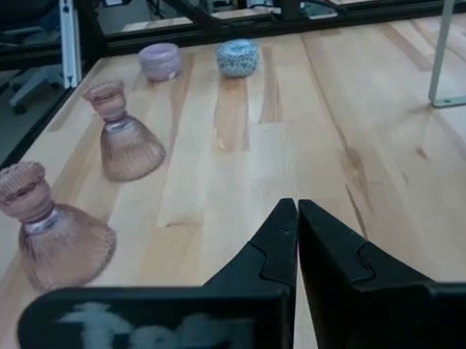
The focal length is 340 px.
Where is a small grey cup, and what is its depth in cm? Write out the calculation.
Position in the image: (238, 51)
Endpoints: (217, 58), (258, 58)
Span in the image = 258 - 217 = 41 px
Actual span ≈ 5.9 cm
Depth = focal length · actual span / span in the image = 340 · 5.9 / 41 = 48.9 cm
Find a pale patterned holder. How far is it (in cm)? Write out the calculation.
Position in the image: (131, 147)
Endpoints: (113, 80), (138, 177)
Span in the image = √((138 - 113)² + (177 - 80)²) = 100 px
Actual span ≈ 9.9 cm
Depth = focal length · actual span / span in the image = 340 · 9.9 / 100 = 33.7 cm
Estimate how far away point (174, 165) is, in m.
0.362
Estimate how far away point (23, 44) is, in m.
0.656
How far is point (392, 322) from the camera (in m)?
0.047
